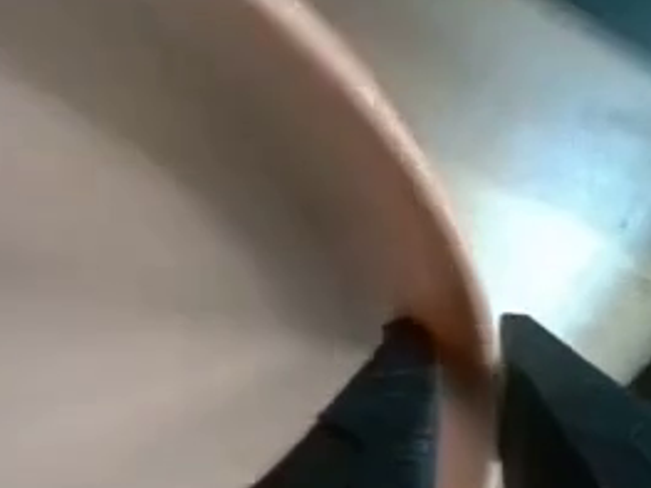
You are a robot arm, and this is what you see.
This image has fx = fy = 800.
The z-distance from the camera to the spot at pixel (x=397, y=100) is 9.7 cm.
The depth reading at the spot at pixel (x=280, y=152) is 9.2 cm.
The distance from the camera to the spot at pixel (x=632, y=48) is 7.7 cm.
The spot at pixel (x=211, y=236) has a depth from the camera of 9.8 cm.
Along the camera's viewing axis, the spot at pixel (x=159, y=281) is 10.1 cm out.
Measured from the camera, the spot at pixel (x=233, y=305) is 10.5 cm away.
